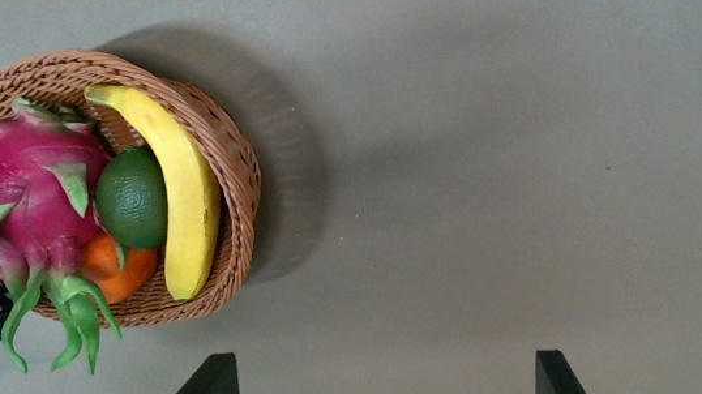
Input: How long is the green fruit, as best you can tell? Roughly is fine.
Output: 3 in
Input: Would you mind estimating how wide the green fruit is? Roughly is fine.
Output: 2 in
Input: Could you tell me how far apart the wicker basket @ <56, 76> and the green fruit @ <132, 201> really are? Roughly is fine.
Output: 4 in
